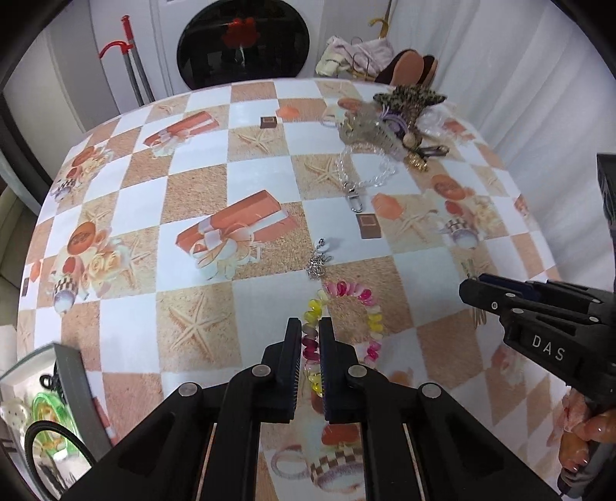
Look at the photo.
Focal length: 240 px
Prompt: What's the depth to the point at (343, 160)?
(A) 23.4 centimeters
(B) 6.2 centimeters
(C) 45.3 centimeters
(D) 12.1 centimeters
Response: A

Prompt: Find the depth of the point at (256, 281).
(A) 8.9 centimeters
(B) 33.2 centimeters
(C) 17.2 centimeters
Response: C

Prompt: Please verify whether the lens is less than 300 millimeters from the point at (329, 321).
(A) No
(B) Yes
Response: B

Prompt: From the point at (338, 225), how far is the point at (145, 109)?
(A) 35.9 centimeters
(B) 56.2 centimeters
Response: A

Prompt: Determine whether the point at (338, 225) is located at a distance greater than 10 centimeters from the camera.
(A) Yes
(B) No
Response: A

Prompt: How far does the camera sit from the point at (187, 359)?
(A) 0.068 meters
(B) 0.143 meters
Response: B

